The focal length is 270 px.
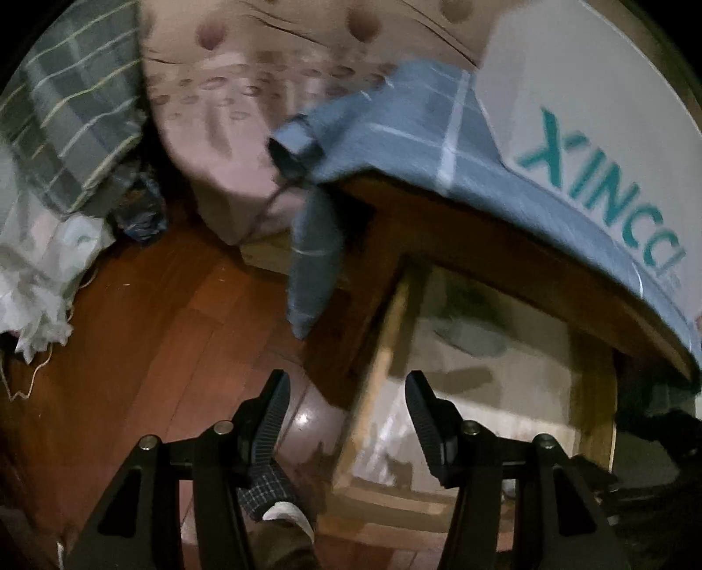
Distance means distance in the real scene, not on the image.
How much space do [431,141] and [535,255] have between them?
76 millimetres

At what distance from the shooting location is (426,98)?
0.494 ft

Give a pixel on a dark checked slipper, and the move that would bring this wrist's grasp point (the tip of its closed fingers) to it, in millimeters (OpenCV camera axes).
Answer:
(268, 491), offset (-126, 273, 214)

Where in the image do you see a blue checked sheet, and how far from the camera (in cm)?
(417, 132), 11.2 cm

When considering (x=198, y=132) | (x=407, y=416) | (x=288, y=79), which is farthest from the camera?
(x=198, y=132)

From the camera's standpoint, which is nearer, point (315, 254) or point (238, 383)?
point (315, 254)

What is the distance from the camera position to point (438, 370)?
11.45 inches

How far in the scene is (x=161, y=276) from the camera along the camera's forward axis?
59.8 centimetres

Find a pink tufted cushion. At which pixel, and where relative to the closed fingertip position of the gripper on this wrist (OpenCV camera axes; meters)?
[246, 88], offset (-0.179, -0.417, 0.214)

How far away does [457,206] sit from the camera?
10.9 centimetres

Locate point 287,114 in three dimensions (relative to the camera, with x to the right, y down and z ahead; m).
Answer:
(-0.104, -0.330, 0.383)

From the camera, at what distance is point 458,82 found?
0.22 m

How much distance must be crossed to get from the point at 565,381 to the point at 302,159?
534 mm

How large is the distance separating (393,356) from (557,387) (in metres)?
0.27

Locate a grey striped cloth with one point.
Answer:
(75,101)

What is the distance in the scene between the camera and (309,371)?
21.02 inches

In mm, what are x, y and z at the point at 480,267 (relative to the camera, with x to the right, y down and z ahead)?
(95, -25, 174)

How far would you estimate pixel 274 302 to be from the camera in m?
0.60

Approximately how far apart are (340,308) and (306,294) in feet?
1.19

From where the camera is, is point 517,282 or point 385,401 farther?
point 385,401

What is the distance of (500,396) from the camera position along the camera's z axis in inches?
11.08
